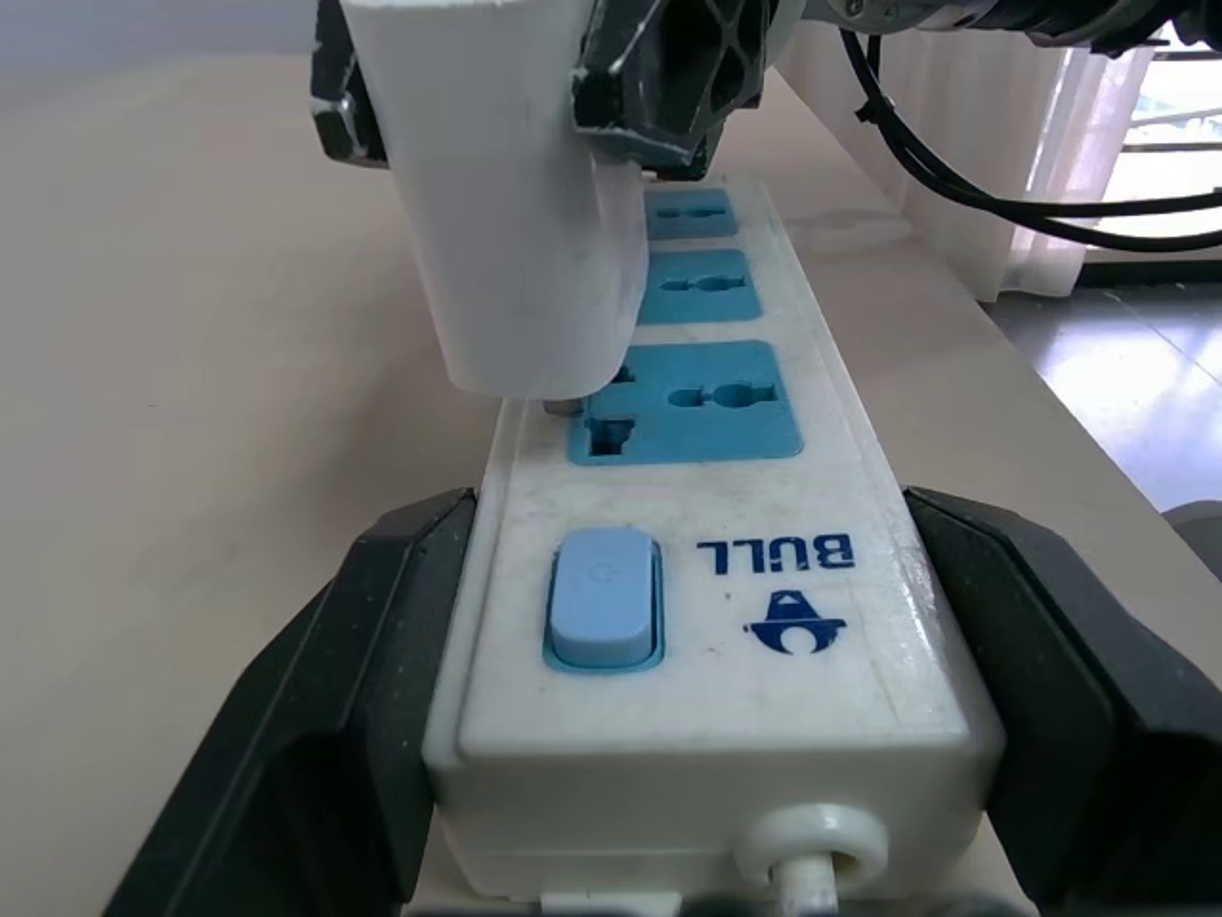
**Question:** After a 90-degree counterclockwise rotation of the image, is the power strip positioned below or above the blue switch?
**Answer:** above

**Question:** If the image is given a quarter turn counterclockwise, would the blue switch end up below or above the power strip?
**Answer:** below

